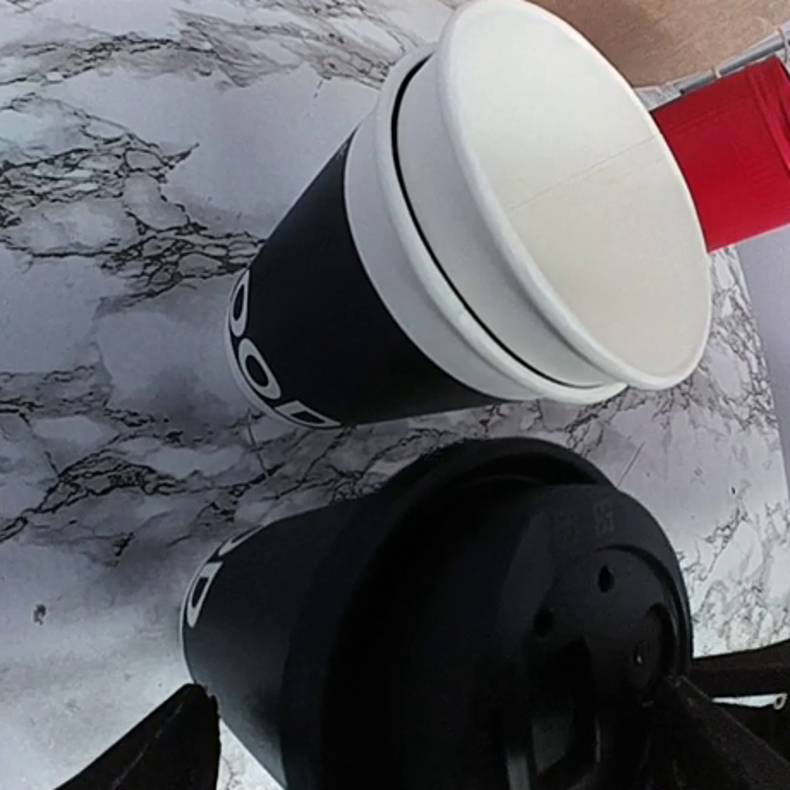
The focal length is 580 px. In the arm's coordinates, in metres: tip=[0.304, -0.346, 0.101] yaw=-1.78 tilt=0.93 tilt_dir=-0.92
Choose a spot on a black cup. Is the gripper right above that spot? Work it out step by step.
Black cup: at (443, 644)
Going straight down, the gripper lands at: (431, 718)
Offset right in the image ≈ -0.016 m, after correcting for the viewing angle (in raw pixels, the point is right of the landing spot)
Offset up in the image ≈ 0.019 m
Image right, in the arm's axes = (cos(yaw), sin(yaw)) = (cos(-1.78), sin(-1.78)) = (-0.208, -0.978)
Image up, in the arm's axes = (-sin(yaw), cos(yaw)) = (0.978, -0.208)
Move = offset right * image right + offset up * image up = -0.016 * (-0.208, -0.978) + 0.019 * (0.978, -0.208) = (0.022, 0.012) m
Target = tip + move = (0.304, -0.346) + (0.022, 0.012) = (0.326, -0.334) m
Distance to move = sqrt(0.022^2 + 0.012^2) = 0.025 m
Lined up (within 0.02 m)? 0.025 >= 0.02, so no
